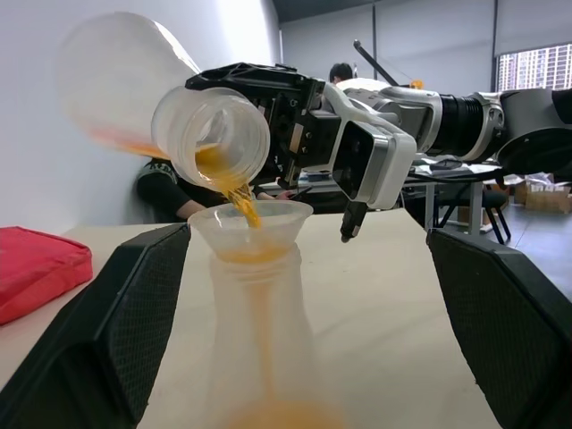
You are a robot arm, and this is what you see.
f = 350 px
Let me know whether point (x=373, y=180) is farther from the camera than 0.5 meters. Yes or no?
no

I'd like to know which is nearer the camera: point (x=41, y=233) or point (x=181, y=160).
point (x=181, y=160)

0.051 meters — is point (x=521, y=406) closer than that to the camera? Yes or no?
no

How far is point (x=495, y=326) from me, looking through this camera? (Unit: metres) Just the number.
0.070

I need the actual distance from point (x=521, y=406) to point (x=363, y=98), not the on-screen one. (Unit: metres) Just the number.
0.249

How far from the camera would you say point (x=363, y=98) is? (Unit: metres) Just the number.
0.277

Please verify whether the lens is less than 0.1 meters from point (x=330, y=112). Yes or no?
no

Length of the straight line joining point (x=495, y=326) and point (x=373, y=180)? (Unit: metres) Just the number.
0.133

